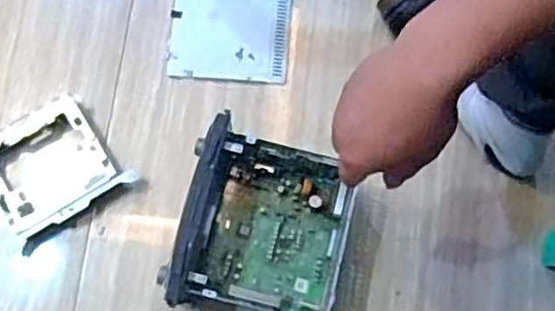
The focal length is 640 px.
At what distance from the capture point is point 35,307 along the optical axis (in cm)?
77.1

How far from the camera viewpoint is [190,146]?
2.706 ft

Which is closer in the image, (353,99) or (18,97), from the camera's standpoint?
(353,99)

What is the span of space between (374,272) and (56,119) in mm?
441

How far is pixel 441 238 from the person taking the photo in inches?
31.02

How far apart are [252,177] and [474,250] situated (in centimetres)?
28.7

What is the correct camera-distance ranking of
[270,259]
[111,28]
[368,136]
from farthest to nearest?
1. [111,28]
2. [270,259]
3. [368,136]

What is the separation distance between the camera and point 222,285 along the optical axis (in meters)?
0.748

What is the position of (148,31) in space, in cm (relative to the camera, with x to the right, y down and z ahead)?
(-17.2, -16.6, 85.3)

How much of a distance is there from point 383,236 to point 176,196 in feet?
0.864

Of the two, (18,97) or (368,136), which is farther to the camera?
(18,97)

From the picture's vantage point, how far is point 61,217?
0.765m

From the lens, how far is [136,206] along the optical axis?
0.794 m

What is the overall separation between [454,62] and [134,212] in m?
0.517

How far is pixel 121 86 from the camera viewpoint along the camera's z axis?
832 mm

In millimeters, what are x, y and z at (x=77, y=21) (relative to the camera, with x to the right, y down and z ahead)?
(-266, -177, 849)

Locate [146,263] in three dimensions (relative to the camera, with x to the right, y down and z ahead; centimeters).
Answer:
(-16.0, 13.2, 77.9)

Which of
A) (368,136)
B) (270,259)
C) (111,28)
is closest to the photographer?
(368,136)

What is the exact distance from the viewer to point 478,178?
0.817 metres

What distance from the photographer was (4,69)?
818 millimetres

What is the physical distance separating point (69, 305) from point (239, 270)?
0.211m

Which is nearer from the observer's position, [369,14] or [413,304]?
[413,304]

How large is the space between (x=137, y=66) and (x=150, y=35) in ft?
0.152
